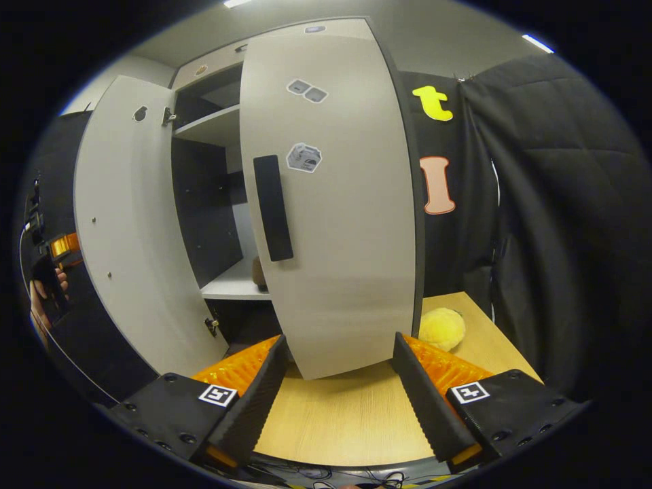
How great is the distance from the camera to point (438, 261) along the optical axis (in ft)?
3.108

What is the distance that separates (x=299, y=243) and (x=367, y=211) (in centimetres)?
11.3

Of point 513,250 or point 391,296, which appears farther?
point 513,250

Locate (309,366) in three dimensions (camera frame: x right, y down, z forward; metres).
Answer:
(-0.037, 0.274, 0.369)

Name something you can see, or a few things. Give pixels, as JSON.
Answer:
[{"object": "shoe cabinet", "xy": [202, 68]}]

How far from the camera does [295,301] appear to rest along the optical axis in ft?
1.071

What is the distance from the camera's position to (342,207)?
30.6 centimetres

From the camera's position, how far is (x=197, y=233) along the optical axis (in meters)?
0.486

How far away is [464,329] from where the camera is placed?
1.690 ft

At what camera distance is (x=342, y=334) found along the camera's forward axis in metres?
0.362

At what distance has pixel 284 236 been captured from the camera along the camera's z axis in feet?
0.940

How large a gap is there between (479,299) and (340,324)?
0.919m

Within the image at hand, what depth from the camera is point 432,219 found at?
0.905 meters

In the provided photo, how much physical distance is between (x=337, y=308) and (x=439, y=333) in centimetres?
37.7

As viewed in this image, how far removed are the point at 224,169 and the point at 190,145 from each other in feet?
0.616

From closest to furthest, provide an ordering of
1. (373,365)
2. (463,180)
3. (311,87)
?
(311,87) → (373,365) → (463,180)

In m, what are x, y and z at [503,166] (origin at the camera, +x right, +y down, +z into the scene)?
(0.800, -0.415, 0.681)
